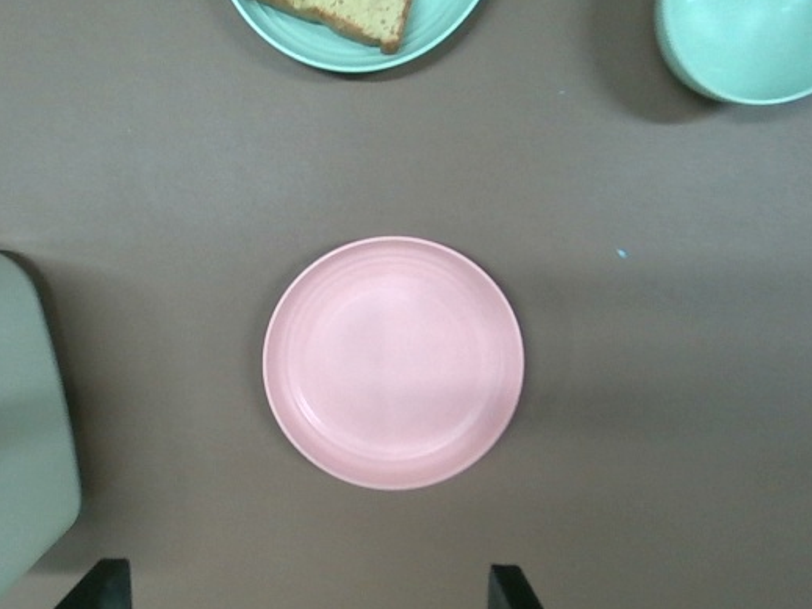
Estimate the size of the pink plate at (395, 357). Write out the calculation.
Actual span ≈ 20.1 cm
Edge pixels: (303, 272), (483, 453)
Apparent span = √((483 - 303)² + (453 - 272)²) = 255 px
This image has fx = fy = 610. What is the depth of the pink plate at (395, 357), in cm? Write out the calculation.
Depth = focal length · actual span / apparent span = 610 · 20.1 / 255 = 48.1 cm
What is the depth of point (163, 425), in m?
0.511
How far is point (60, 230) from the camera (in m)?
0.476
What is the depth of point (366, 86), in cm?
44.0
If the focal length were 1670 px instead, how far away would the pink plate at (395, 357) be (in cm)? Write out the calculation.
Depth = focal length · actual span / apparent span = 1670 · 20.1 / 255 = 131.6 cm
